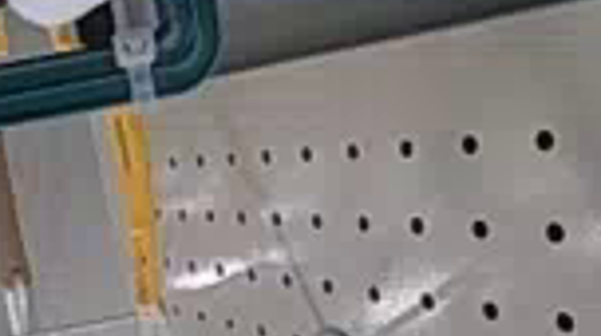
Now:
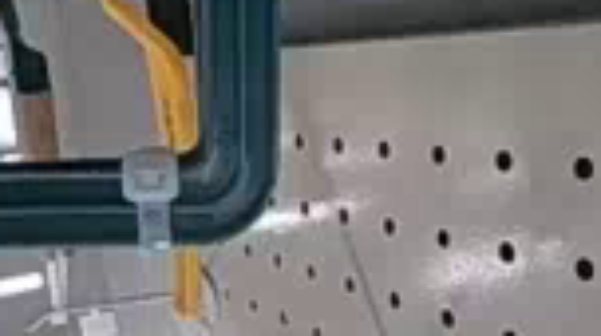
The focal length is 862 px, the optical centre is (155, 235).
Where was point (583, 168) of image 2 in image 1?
[469, 144]
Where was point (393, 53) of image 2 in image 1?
[307, 70]
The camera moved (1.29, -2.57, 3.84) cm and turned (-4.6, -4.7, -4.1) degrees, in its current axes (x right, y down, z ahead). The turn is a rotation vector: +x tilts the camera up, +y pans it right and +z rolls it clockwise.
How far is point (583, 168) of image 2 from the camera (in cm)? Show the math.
In image 1: (469, 144)
Lens distortion: small
With the camera's turn undone = (469, 144) rotated by (4.6, 4.7, 4.1) degrees = (564, 95)
Disparity in y = 95 - 168 = -73 px
Pixels from centre = 95 - 235 = -140 px
Depth = (focal length * move down - pixels from centre * move ahead) / disparity = (862 * (-2.57) - (-140) * 3.84) / (-73) = (-2215.34 - (-537.6)) / (-73) = -1677.74 / (-73) = 23.0 cm
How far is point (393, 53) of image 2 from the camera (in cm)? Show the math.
In image 1: (307, 70)
Lens distortion: small
With the camera's turn undone = (307, 70) rotated by (4.6, 4.7, 4.1) degrees = (399, 8)
Disparity in y = 8 - 53 = -45 px
Pixels from centre = 8 - 235 = -227 px
Depth = (focal length * move down - pixels from centre * move ahead) / disparity = (862 * (-2.57) - (-227) * 3.84) / (-45) = (-2215.34 - (-871.68)) / (-45) = -1343.66 / (-45) = 29.9 cm
